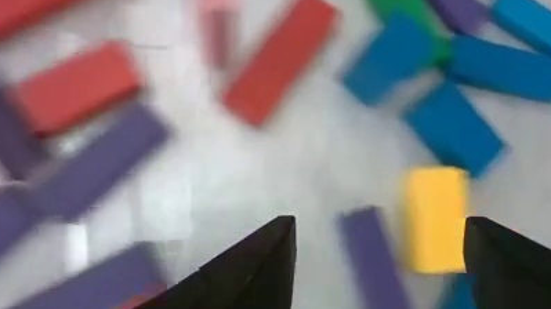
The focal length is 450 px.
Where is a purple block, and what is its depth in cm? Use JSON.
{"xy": [387, 306], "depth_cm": 26.0}
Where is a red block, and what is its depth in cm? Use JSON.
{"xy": [268, 75], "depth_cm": 26.4}
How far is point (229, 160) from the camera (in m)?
0.267
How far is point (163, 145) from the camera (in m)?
0.259
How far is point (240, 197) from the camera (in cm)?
26.5
